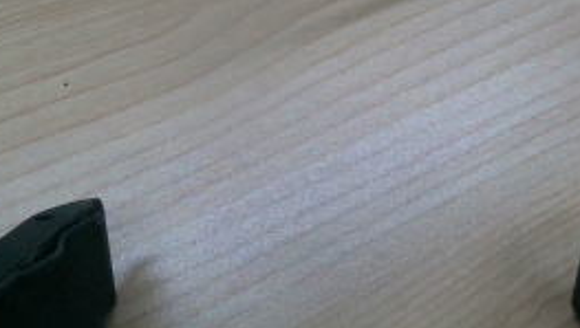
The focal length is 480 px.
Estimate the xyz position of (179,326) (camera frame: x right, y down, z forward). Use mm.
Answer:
(-22, 32, 93)

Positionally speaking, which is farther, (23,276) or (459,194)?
(459,194)

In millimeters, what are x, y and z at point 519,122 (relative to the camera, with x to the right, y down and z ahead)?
(56, -10, 116)

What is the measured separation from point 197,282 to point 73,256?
0.098 ft

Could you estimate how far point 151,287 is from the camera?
9.7 cm

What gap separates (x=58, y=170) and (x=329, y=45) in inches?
2.92

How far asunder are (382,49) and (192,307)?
80 millimetres

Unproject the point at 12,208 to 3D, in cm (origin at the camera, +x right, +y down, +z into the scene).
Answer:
(-6.2, 1.0, 10.6)

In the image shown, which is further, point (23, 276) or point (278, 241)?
point (278, 241)

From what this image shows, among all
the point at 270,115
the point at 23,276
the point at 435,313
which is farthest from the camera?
the point at 270,115

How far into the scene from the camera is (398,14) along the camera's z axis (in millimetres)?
134

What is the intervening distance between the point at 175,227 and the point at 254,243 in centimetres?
1.8

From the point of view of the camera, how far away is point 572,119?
0.116 meters

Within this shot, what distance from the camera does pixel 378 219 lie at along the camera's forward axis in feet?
0.341

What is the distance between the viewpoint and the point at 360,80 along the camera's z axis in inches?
4.83

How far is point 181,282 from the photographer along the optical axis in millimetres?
98

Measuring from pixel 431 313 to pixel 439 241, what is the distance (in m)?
0.016

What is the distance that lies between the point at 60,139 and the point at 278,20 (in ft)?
0.210

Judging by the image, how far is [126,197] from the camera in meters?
0.107

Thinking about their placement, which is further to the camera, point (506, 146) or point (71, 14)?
point (71, 14)

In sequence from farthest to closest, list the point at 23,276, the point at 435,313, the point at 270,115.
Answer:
the point at 270,115, the point at 435,313, the point at 23,276

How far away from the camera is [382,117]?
11.7cm

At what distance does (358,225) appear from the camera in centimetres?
10.3
